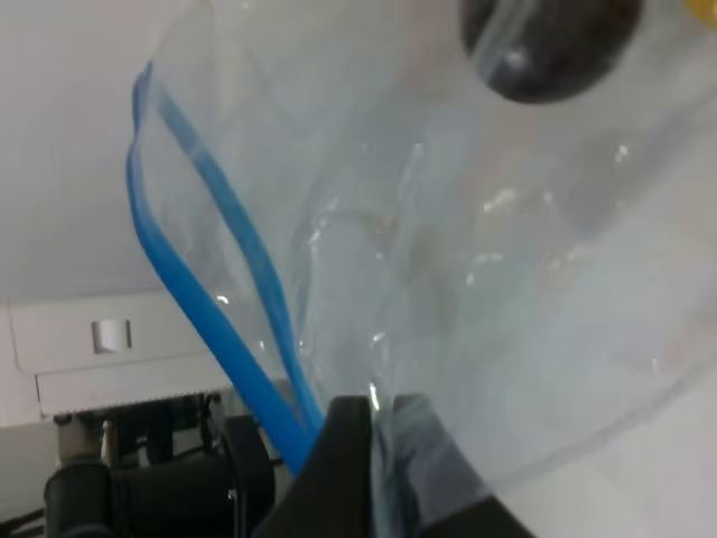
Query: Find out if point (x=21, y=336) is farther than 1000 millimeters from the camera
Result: yes
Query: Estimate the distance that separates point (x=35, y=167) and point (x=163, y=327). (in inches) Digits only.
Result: 28.0
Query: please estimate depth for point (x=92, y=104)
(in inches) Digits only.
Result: 29.7
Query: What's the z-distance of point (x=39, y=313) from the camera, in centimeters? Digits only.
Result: 141.7
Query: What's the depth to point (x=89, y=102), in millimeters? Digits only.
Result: 750
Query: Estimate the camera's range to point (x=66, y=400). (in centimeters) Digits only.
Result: 149.2
